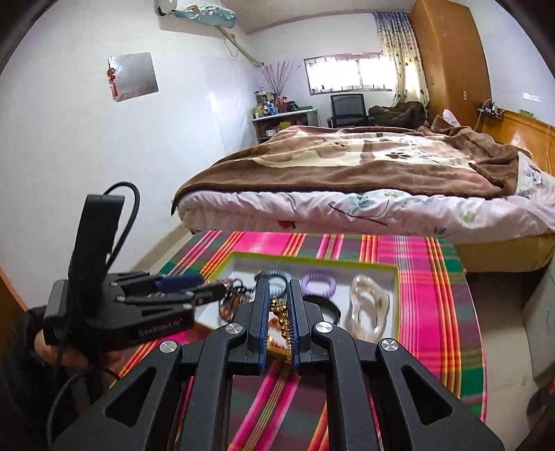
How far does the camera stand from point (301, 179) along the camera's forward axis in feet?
2.608

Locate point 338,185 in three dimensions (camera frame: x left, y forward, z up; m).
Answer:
(-0.217, 0.712, 0.167)

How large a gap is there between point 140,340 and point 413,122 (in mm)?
2616

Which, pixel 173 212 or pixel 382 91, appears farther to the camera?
pixel 382 91

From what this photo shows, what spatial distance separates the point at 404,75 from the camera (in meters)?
1.643

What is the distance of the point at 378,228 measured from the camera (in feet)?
1.895

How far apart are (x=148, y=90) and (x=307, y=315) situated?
1.790 m

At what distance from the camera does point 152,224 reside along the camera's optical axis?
4.532ft

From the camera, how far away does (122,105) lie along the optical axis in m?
0.969

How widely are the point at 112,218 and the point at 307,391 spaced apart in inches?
9.47

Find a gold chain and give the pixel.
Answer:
[281,318]

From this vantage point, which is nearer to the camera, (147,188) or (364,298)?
(364,298)

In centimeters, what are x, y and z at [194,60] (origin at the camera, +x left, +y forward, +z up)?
(77.2, 141.4, 163.5)

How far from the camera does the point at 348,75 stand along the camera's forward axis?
2068 millimetres

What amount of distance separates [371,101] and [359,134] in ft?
3.970

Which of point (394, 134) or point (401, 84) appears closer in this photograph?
point (394, 134)

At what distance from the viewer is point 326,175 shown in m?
0.814

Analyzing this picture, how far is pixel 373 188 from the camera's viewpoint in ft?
2.146
